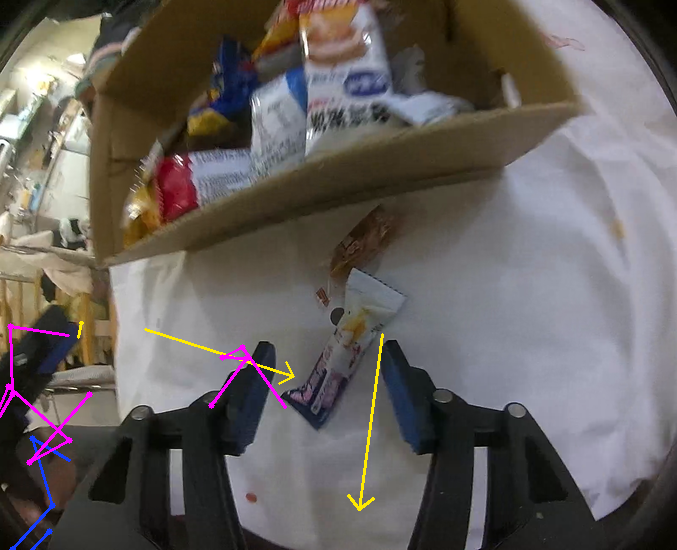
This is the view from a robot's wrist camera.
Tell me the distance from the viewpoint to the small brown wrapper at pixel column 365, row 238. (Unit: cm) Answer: 13.5
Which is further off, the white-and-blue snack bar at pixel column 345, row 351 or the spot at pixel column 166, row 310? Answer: spot at pixel column 166, row 310
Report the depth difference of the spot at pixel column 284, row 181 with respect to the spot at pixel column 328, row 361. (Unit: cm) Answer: -5.9
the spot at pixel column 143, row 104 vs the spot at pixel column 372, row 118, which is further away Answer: spot at pixel column 143, row 104
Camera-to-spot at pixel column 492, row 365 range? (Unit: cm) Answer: 10.5
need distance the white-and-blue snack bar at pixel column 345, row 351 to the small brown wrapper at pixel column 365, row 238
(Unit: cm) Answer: 5.9
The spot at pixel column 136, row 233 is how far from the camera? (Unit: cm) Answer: 15.5
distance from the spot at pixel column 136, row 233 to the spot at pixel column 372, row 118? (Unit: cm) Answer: 17.7
